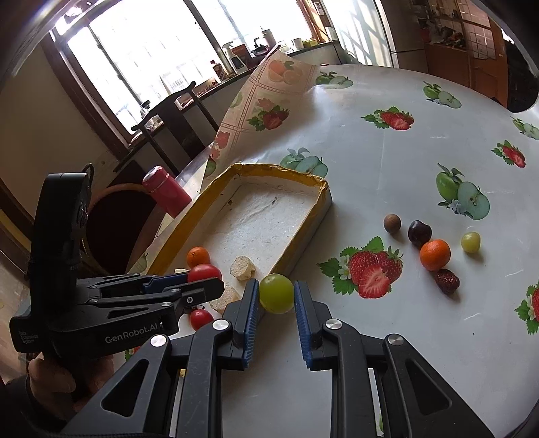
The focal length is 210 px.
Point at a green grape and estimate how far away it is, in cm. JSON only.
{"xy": [276, 288], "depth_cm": 12.2}
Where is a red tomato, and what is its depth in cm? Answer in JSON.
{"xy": [202, 271], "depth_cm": 17.8}
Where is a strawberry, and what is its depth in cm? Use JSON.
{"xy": [375, 283], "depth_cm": 19.7}
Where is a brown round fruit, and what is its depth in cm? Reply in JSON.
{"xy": [391, 221], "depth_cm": 20.9}
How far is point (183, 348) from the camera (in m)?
0.065
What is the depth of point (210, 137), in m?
1.195
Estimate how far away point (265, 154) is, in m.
0.381
